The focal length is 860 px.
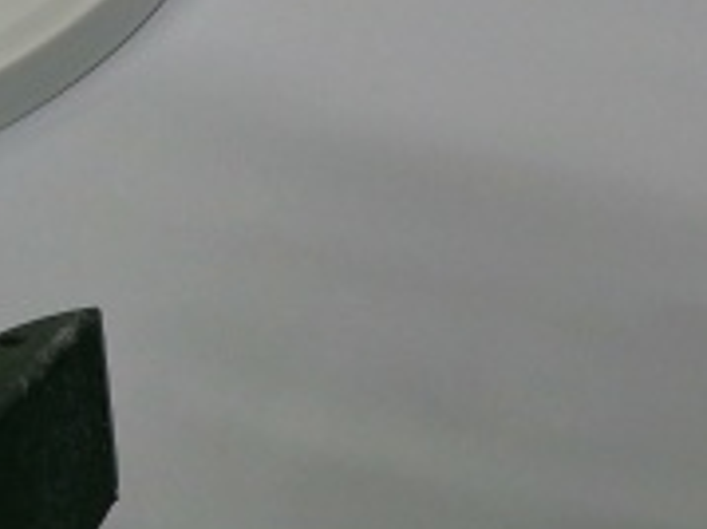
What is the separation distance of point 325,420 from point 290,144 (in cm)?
5.7

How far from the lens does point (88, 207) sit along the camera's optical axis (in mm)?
155

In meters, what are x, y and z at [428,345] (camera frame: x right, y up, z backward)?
(0.012, -0.013, -0.137)

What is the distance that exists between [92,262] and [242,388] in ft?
0.119

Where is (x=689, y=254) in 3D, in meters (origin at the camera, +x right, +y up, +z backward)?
(0.058, 0.002, -0.147)

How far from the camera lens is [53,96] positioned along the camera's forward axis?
170mm

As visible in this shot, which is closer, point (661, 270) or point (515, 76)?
point (661, 270)

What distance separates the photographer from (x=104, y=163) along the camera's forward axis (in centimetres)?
16.0

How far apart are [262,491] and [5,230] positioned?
67 millimetres

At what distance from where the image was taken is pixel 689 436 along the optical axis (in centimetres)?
12.7

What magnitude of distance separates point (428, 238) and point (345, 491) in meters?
0.048

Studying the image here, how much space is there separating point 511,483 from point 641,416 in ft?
0.078

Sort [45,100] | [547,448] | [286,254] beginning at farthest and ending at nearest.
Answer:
[45,100]
[286,254]
[547,448]

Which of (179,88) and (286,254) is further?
(179,88)

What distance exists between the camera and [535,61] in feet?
0.576

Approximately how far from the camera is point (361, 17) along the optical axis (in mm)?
184

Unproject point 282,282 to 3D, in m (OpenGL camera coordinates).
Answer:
(-0.012, -0.003, -0.145)

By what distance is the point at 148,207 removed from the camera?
154mm

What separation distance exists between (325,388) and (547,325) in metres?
0.038

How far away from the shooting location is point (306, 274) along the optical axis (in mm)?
145

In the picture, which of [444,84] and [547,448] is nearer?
[547,448]

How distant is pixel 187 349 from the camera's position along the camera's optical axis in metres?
0.137

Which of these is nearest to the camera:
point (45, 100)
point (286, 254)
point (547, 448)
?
point (547, 448)
